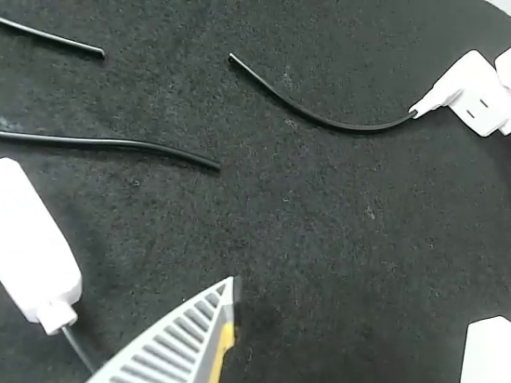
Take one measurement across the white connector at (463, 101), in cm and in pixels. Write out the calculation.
Physical size ~ 4.8 cm
Edge pixels: (440, 78), (493, 131)
Apparent size = sqrt((493 - 440)**2 + (131 - 78)**2) = 75 px
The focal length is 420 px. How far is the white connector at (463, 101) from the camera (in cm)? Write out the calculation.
Distance from the camera = focal length * physical size / apparent size = 420 * 4.8 / 75 = 26.9 cm
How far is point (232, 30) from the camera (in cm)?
23.3
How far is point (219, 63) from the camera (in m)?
0.220
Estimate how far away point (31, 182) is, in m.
0.162
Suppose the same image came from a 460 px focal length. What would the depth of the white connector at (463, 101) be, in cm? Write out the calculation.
Distance from the camera = focal length * physical size / apparent size = 460 * 4.8 / 75 = 29.4 cm
